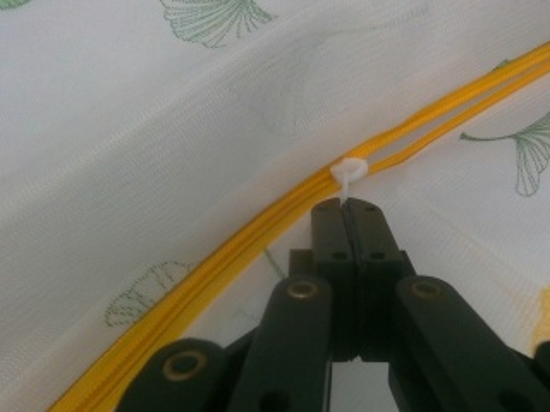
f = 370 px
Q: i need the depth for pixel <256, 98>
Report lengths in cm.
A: 10.0 centimeters.
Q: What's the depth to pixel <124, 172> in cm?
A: 9.8 centimeters.
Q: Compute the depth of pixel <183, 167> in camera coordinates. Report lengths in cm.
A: 10.0 centimeters.
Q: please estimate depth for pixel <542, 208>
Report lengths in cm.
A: 14.7 centimeters.
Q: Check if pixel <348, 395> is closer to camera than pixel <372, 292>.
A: No.
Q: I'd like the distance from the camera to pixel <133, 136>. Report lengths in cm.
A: 9.7 centimeters.
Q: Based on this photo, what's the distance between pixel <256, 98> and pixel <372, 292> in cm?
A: 5.8 centimeters.
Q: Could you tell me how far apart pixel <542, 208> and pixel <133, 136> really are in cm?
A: 15.8 centimeters.
